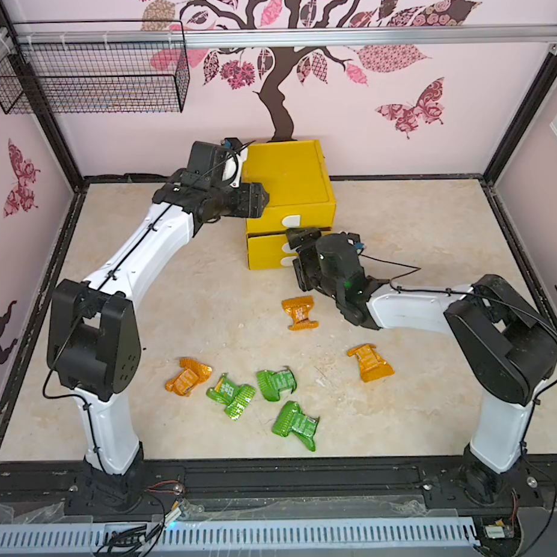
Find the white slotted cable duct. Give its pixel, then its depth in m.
(452, 532), 0.716 m
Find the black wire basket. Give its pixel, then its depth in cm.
(47, 68), 107.0 cm
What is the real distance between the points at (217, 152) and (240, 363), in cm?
45.4
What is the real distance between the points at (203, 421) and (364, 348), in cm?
35.0
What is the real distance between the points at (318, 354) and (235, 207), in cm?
36.5
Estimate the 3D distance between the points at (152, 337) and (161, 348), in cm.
3.5
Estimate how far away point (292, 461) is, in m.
0.787
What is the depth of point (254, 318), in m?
0.965
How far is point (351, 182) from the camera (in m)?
1.249
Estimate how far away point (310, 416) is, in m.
0.819
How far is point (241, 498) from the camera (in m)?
0.744
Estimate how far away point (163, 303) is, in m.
0.999
